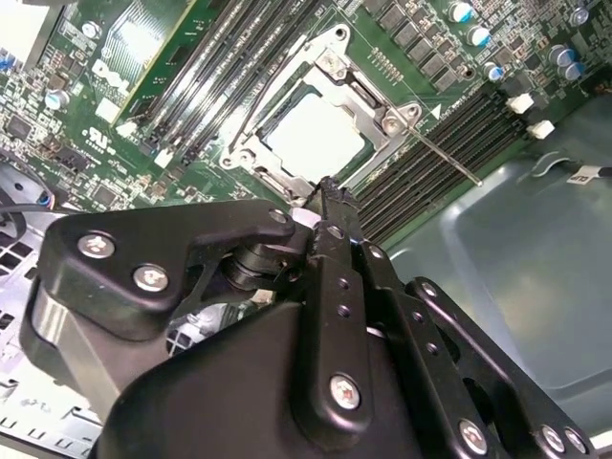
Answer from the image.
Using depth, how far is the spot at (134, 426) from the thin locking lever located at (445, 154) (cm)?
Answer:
approx. 20.7 centimeters
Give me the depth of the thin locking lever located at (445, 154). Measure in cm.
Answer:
approx. 21.6 centimeters
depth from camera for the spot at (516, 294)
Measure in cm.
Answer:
approx. 17.1 centimeters
